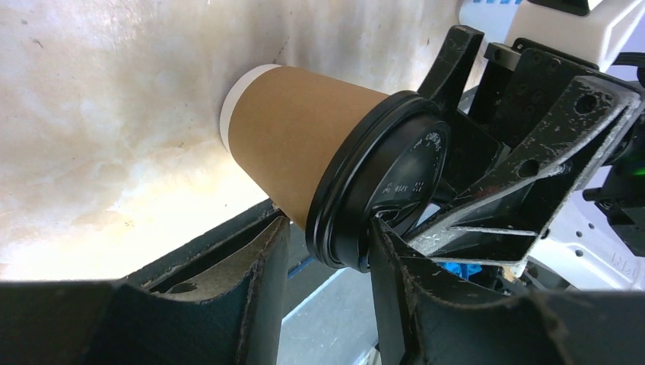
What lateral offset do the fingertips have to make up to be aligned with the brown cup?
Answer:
left: 15 millimetres
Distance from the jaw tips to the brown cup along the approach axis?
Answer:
36 millimetres
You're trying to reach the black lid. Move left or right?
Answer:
right
